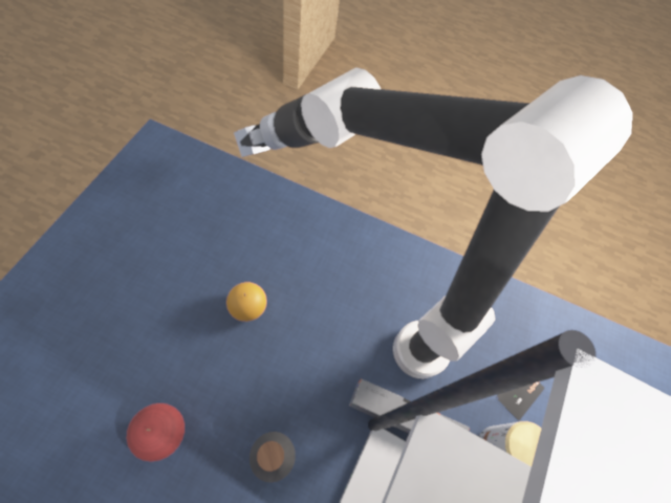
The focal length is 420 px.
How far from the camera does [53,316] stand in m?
0.73

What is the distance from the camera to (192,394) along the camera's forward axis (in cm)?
69.8

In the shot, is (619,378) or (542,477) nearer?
(542,477)

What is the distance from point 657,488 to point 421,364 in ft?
1.78

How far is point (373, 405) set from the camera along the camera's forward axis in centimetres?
68.5

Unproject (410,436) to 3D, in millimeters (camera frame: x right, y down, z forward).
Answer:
(81, 199, 448)

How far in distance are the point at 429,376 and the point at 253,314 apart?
32.9 centimetres

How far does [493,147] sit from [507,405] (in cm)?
58.4

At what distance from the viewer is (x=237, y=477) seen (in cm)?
65.3

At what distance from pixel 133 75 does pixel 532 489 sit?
6.988ft

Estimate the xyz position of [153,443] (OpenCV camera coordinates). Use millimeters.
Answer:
(-261, 276, 598)

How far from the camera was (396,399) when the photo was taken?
27.27 inches

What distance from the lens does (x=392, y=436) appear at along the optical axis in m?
0.69

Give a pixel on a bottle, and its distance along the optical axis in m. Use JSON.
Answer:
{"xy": [272, 457], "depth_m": 0.465}

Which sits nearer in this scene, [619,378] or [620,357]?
[619,378]

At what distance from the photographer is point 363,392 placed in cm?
69.2

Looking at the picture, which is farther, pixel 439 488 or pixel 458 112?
pixel 439 488

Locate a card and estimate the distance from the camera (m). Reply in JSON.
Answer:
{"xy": [520, 399], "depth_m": 0.756}

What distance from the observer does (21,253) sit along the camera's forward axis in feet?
4.72
